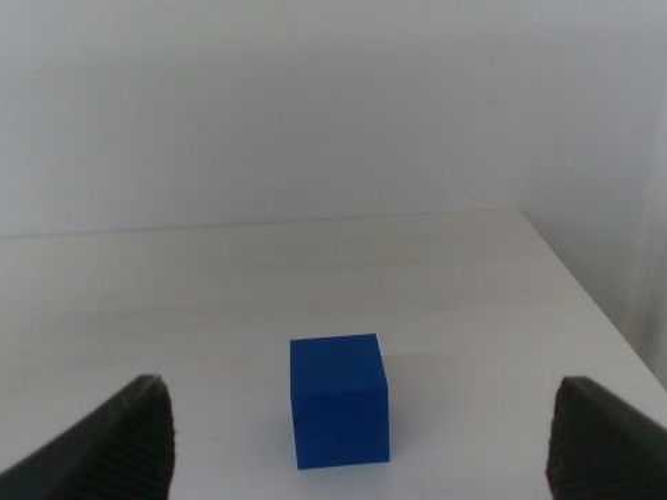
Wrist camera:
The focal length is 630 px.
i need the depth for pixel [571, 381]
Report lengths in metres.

The depth is 0.114 m.

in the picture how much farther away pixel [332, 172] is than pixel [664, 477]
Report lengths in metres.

0.559 m farther.

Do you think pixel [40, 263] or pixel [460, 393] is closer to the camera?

Going with pixel [460, 393].

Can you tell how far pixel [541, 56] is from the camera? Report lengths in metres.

Around 0.601 m.

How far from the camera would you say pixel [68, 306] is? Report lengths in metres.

Approximately 0.517 m.

